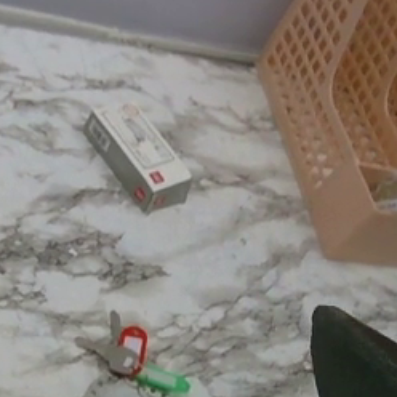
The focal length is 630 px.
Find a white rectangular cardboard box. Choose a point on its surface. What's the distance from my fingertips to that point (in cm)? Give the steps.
Where the fingertips would meet: pixel (124, 321), depth ≈ 14.9 cm
White rectangular cardboard box: pixel (139, 159), depth ≈ 60.6 cm
Forward = object depth − fingertip depth = 60.6 − 14.9 = 45.7 cm
Right of the fingertips ≈ -0.5 cm
Down from the fingertips ≈ -9.8 cm
Straight-line distance = √(forward² + right² + down²) = √(45.7² + (-0.5)² + (-9.8)²) = 46.7 cm
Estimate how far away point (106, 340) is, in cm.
51.7
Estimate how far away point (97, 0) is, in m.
0.74
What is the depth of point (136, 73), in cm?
73.9
